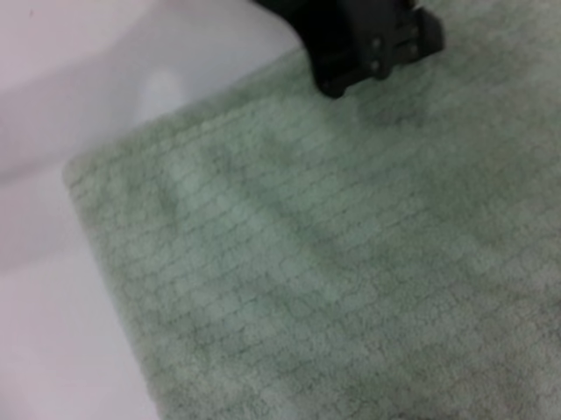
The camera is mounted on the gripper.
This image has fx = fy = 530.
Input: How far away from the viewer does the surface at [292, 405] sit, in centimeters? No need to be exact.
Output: Depth: 22 centimeters.
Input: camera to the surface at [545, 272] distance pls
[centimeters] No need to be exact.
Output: About 22 centimeters.
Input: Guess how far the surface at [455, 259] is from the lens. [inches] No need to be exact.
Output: I'd estimate 9 inches.
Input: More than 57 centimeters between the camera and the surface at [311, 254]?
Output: no
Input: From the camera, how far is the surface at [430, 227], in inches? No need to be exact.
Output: Its depth is about 9 inches.
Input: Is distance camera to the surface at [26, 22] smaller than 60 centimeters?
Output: yes
